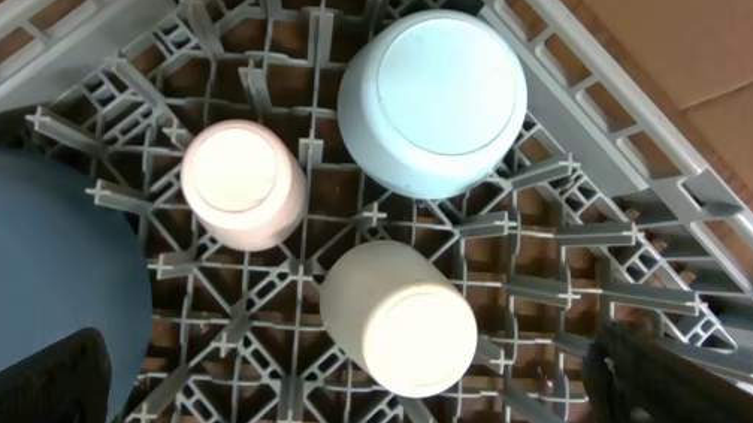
If we only count the gripper's forward direction, how far is the white cup @ (395, 311) from the fingertips?
[A] 6.3 cm
[B] 11.1 cm
=> [B] 11.1 cm
Give the lateral move that would center the gripper on the white cup @ (395, 311).
[A] left 2.5 cm
[B] right 2.5 cm
=> [B] right 2.5 cm
